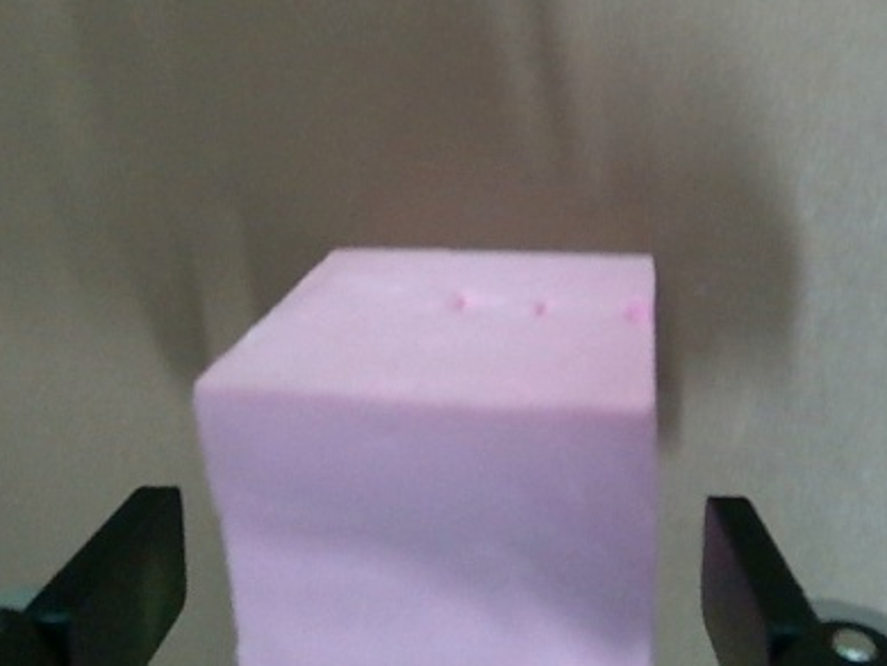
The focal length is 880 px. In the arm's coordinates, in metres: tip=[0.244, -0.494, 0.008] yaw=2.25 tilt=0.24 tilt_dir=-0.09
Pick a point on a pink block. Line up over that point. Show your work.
Pink block: pixel (430, 430)
Spot straight below the gripper: (445, 540)
Gap right in the image ≈ 0.010 m
Gap up in the image ≈ 0.047 m
Image right, in the arm's axes = (cos(yaw), sin(yaw)) = (cos(2.25), sin(2.25)) = (-0.628, 0.778)
Image up, in the arm's axes = (-sin(yaw), cos(yaw)) = (-0.778, -0.628)
Move = gap right × image right + gap up × image up = 0.010 × (-0.628, 0.778) + 0.047 × (-0.778, -0.628) = (-0.043, -0.022) m
Target = tip + move = (0.244, -0.494) + (-0.043, -0.022) = (0.201, -0.516) m
Distance to move = √((-0.043)² + (-0.022)²) = 0.048 m
Lined up to begin with (within 0.02 m)? 0.048 ≥ 0.02, so no
